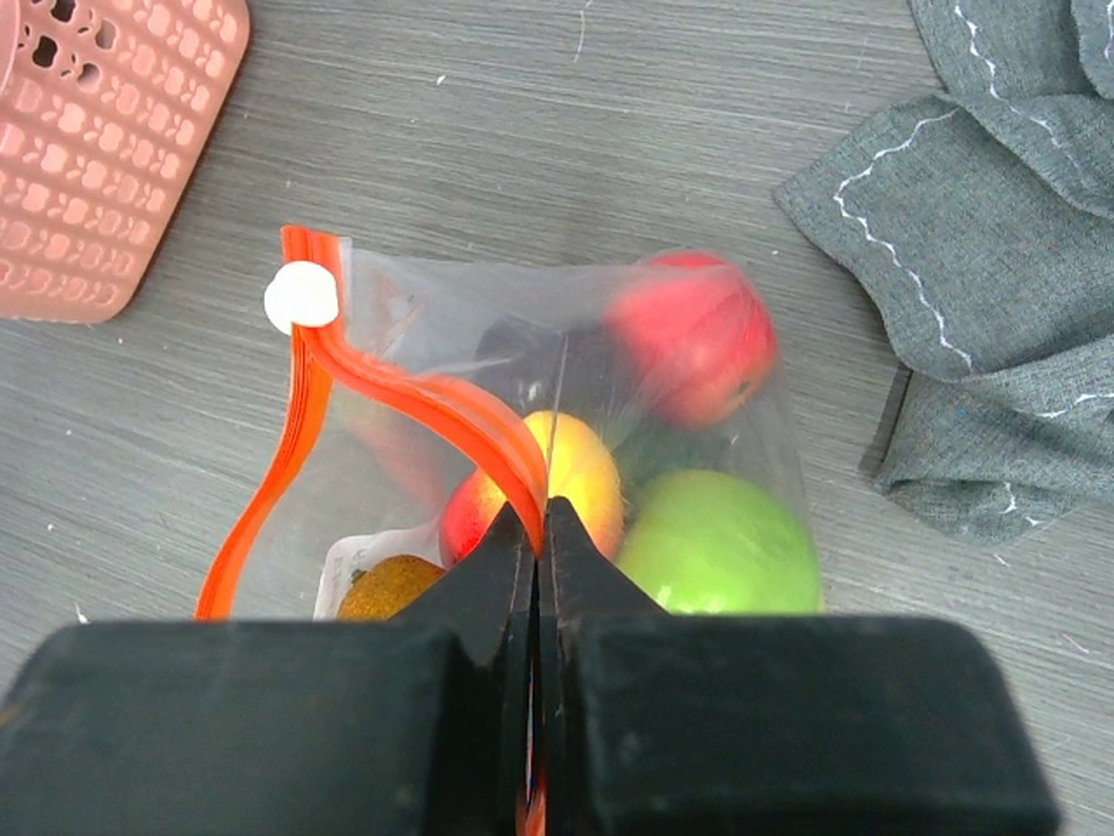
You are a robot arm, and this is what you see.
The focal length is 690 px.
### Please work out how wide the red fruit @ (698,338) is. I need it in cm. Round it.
About 7 cm.

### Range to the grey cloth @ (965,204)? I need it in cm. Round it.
About 32 cm.

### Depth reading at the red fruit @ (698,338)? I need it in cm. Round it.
About 34 cm.

